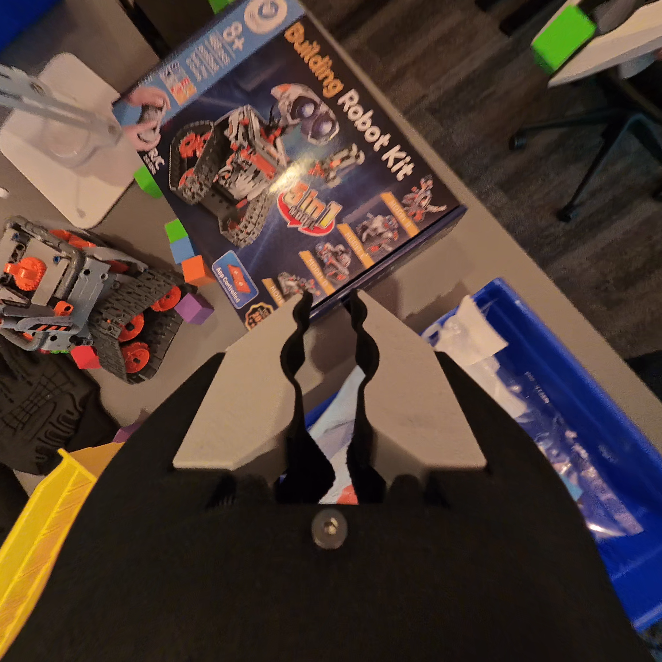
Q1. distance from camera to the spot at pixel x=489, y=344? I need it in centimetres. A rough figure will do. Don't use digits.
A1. Nineteen centimetres

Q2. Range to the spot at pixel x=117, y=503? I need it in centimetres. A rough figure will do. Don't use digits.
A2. Six centimetres

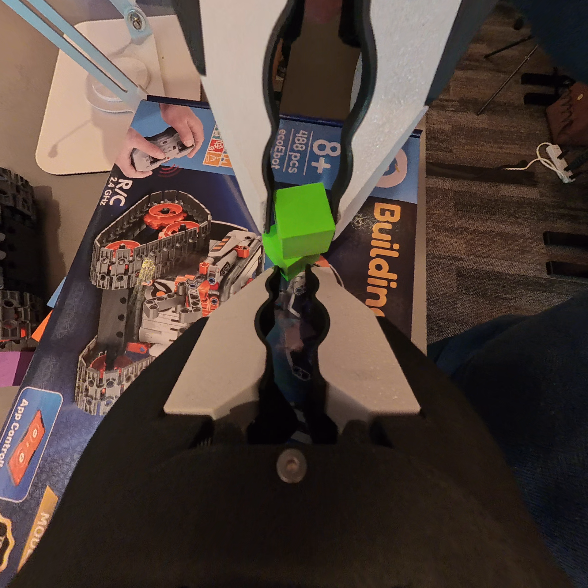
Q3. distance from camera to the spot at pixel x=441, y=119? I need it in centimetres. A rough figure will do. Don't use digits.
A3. One hundred sixty-four centimetres

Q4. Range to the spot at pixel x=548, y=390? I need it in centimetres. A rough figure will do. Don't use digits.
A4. Nineteen centimetres

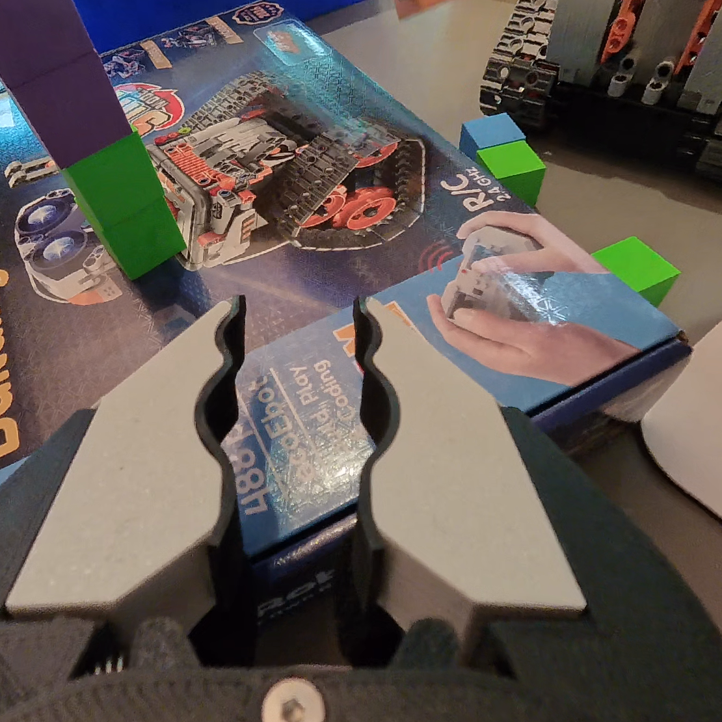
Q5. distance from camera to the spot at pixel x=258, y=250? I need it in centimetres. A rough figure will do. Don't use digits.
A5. Nineteen centimetres

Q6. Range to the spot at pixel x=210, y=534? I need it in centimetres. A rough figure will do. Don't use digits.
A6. Seven centimetres

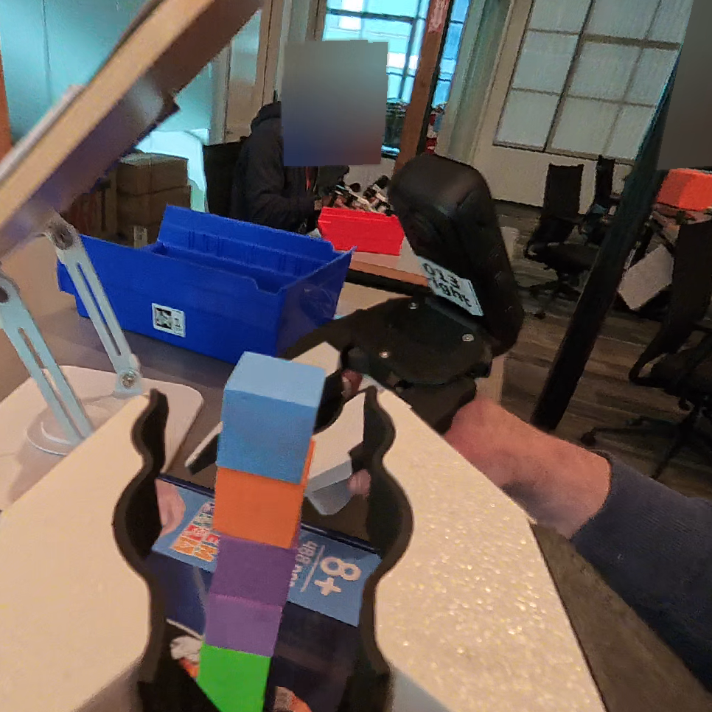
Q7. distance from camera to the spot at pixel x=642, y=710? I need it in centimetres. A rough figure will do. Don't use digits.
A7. Seven centimetres

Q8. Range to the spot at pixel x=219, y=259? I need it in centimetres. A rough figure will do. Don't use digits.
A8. Eighty-three centimetres

